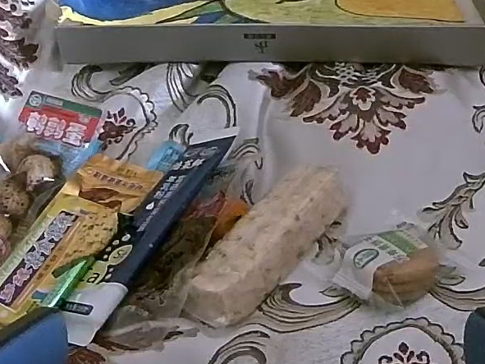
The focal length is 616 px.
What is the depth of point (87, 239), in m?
0.34
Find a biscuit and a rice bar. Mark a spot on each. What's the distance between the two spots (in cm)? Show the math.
Biscuit: at (398, 271), depth ≈ 30.7 cm
Rice bar: at (267, 248), depth ≈ 33.0 cm
Difference in the image plane ≈ 6.7 cm
Depth difference = 33.0 - 30.7 = 2.3 cm
Distance = √(difference in the image plane² + depth difference²) = √(6.7² + 2.3²) = 7.1 cm
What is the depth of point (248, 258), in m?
0.32
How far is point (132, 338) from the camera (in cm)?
29.3
